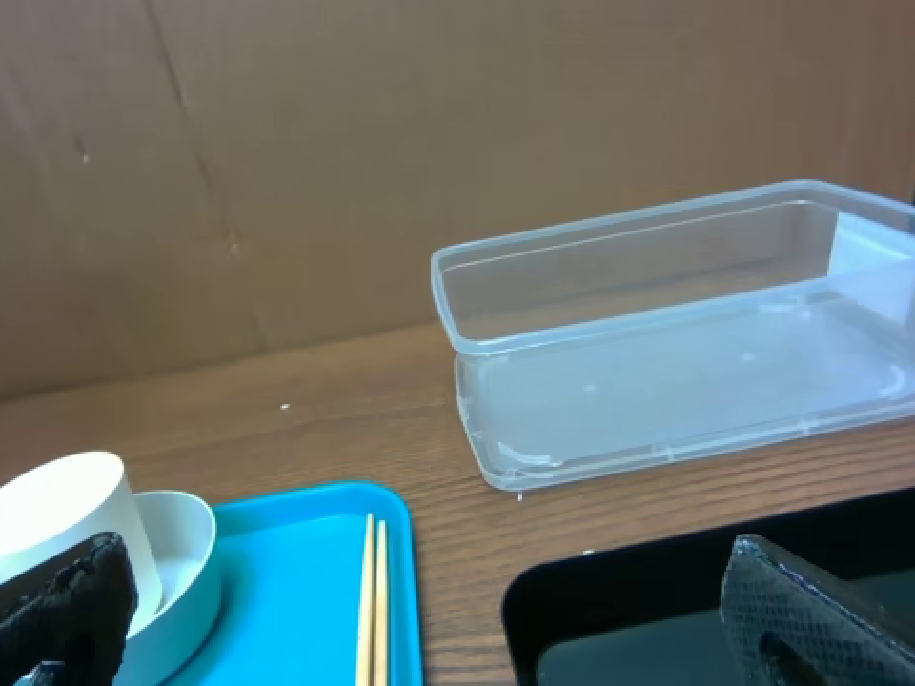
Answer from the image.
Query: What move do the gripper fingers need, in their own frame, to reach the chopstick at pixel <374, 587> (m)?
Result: You'd move 0.028 metres left, 0.185 metres down and 0.172 metres forward.
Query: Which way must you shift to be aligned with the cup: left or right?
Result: Left.
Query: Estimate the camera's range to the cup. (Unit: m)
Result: I'd say 0.299 metres.
